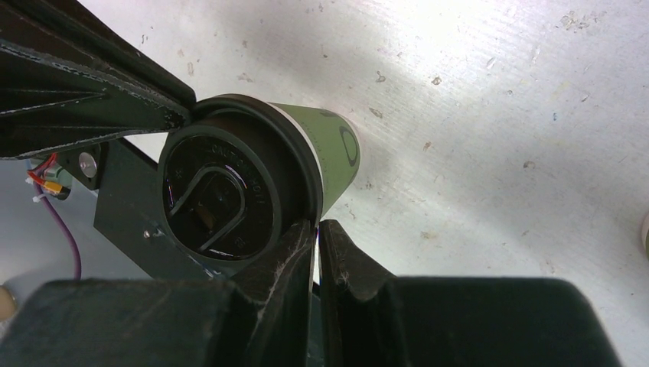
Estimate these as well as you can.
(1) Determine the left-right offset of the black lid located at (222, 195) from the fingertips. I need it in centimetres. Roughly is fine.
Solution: 4 left
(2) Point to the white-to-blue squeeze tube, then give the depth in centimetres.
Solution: not in this picture
